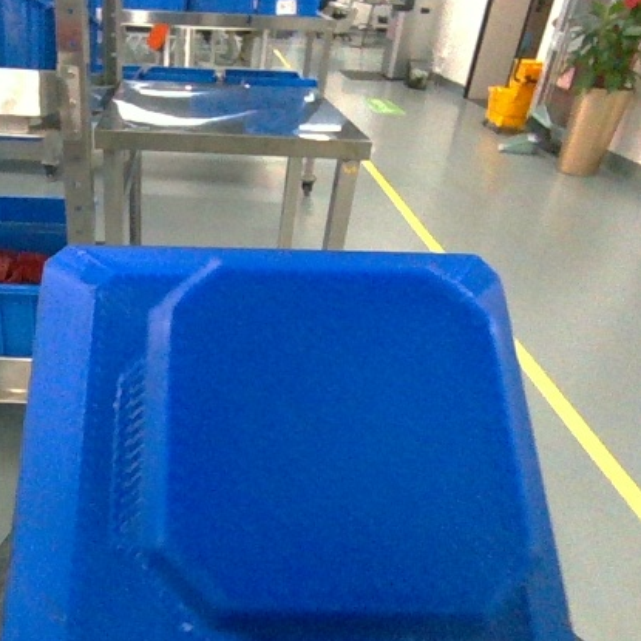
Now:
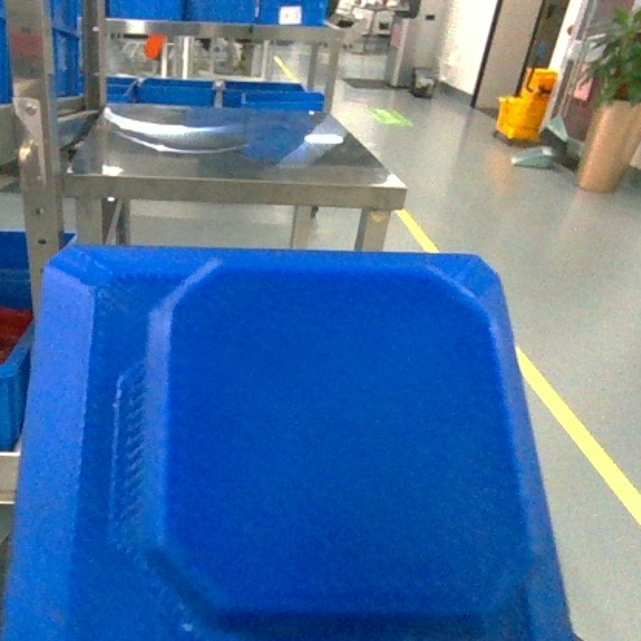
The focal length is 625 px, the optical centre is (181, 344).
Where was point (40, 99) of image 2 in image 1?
[79, 66]
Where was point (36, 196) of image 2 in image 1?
[74, 146]
